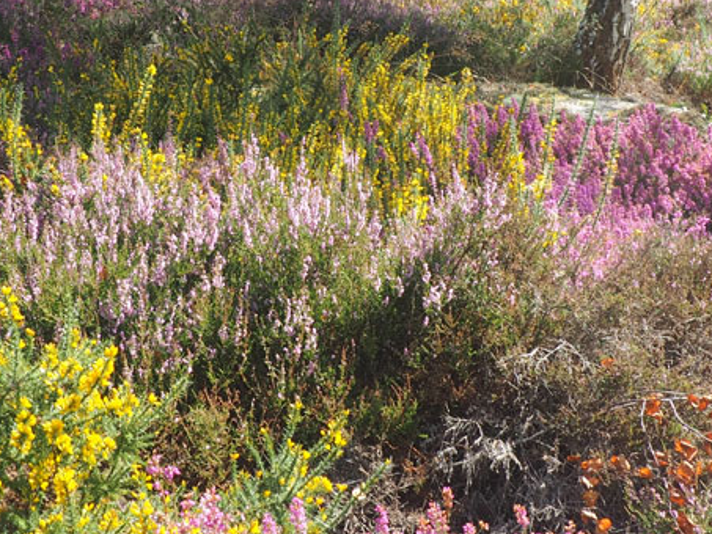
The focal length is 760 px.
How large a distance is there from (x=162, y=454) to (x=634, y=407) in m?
1.67

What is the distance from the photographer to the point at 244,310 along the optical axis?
2.95 meters

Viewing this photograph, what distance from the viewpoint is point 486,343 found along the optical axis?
9.38ft

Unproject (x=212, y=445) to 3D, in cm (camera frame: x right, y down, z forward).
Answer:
(-50, 62, 261)

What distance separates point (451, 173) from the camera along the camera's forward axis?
4319 mm

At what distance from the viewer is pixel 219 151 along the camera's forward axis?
4.18m

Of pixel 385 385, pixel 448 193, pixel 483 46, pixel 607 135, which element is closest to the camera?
pixel 385 385

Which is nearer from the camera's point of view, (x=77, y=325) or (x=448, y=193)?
(x=77, y=325)

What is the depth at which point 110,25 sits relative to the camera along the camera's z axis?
6251mm

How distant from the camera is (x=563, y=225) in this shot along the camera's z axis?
12.5 feet

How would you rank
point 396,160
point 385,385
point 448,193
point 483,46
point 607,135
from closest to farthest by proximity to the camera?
point 385,385, point 448,193, point 396,160, point 607,135, point 483,46

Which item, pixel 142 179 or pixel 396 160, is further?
pixel 396 160

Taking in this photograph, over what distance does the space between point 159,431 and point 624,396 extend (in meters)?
1.66

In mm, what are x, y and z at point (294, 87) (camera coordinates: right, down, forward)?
(-397, -1157, 4883)

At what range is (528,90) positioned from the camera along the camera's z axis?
6782mm

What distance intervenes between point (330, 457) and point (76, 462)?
2.51 ft

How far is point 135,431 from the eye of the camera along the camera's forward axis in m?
2.15

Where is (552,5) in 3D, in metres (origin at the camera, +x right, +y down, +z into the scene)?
(2.19, -2.93, 8.62)

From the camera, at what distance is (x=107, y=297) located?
2910 millimetres

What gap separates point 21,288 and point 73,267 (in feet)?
0.65

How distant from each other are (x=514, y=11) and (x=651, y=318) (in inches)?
238

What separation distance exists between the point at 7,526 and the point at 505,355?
176 centimetres

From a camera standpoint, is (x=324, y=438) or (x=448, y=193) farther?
(x=448, y=193)
